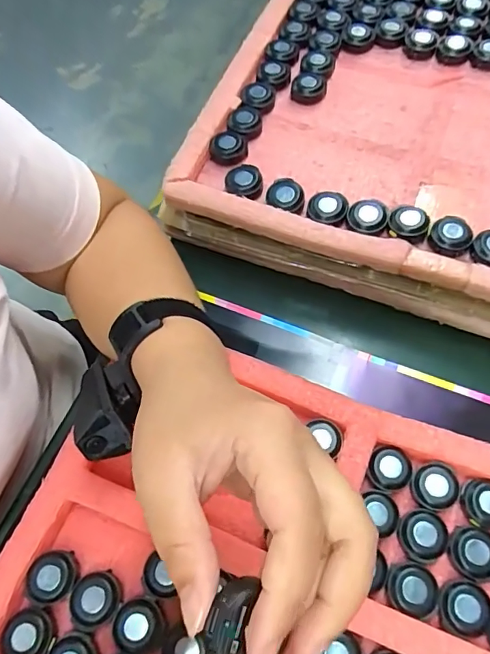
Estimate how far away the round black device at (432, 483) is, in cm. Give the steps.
Edge pixels: (411, 485), (458, 485)
True span ~ 3.0 cm
Span in pixels = 458 - 411 = 47 px
Focal length ~ 460 px
Distance from the camera = focal length * true span / span in pixels = 460 * 3.0 / 47 = 29.4 cm
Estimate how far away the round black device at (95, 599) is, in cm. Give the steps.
Edge pixels: (95, 572), (95, 627)
True span ~ 3.3 cm
Span in pixels = 627 - 572 = 55 px
Distance from the camera = focal length * true span / span in pixels = 460 * 3.3 / 55 = 27.6 cm
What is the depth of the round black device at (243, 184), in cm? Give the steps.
Edge pixels: (224, 182), (262, 182)
True span ~ 3.0 cm
Span in pixels = 262 - 224 = 38 px
Distance from the camera = focal length * true span / span in pixels = 460 * 3.0 / 38 = 36.3 cm
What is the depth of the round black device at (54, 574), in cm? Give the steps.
Edge pixels: (51, 551), (51, 603)
True span ~ 3.2 cm
Span in pixels = 603 - 551 = 52 px
Distance from the camera = focal length * true span / span in pixels = 460 * 3.2 / 52 = 28.3 cm
